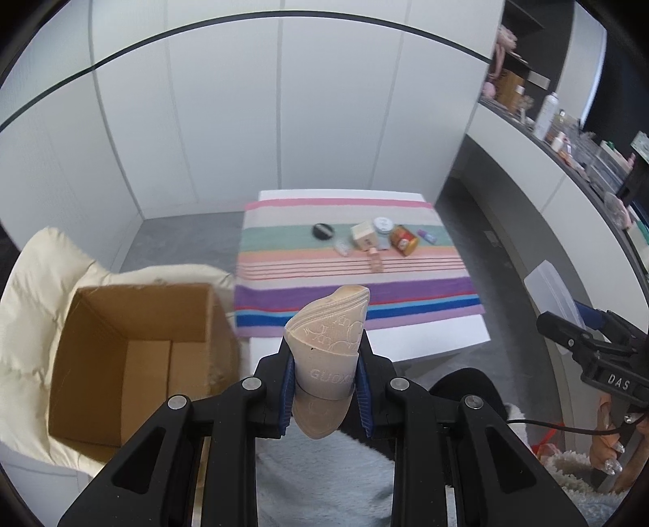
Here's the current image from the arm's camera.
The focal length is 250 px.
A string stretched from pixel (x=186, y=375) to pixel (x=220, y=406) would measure 470 millimeters.
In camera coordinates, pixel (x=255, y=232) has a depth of 619 millimeters.
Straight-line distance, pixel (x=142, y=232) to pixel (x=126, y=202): 214 millimeters.
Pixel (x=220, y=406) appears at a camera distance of 64 millimeters.
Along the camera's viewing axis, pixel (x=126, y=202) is 1038 millimeters out.
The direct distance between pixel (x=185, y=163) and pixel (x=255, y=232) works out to 775 millimeters.
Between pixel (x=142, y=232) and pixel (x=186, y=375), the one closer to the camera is pixel (x=186, y=375).
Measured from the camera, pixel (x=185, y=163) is 1012 millimeters away.
